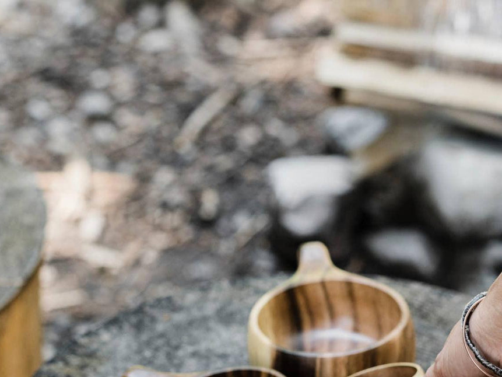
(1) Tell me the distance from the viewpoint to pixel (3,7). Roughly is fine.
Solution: 210 centimeters
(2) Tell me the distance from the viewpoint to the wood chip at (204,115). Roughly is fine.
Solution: 181 centimeters
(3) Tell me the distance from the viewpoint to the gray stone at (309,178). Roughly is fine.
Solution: 147 centimeters
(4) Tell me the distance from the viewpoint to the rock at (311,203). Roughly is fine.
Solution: 146 centimeters
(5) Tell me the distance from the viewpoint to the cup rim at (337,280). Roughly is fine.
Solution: 90 centimeters
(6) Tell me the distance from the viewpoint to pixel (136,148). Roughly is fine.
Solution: 176 centimeters
